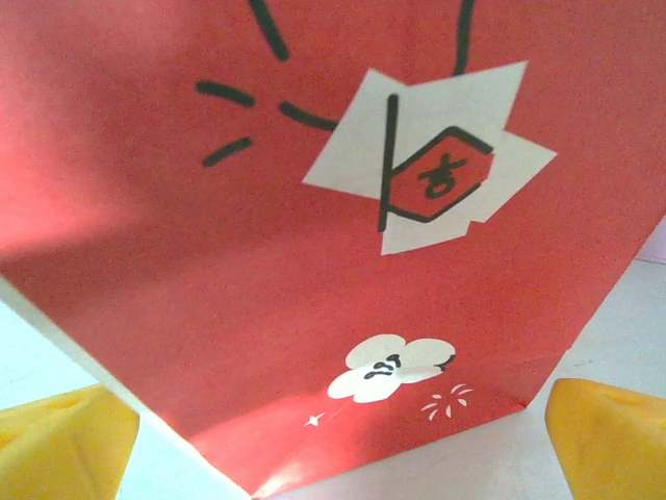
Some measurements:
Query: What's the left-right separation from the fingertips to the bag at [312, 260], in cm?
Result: 0.5 cm left.
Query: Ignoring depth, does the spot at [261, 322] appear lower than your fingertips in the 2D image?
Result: No.
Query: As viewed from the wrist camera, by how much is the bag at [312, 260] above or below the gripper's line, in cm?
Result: 4.3 cm up.
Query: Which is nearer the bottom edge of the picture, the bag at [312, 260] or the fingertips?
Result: The fingertips.
